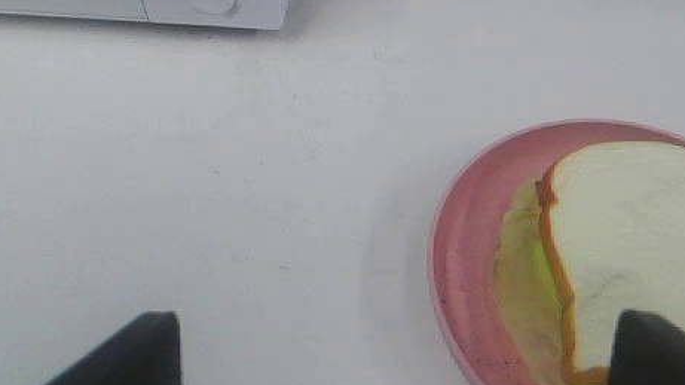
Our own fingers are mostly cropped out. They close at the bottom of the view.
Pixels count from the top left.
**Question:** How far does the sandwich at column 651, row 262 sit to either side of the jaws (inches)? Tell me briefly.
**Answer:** Something like 5 inches right.

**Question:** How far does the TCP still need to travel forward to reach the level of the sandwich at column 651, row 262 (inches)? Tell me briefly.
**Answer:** 9 inches more.

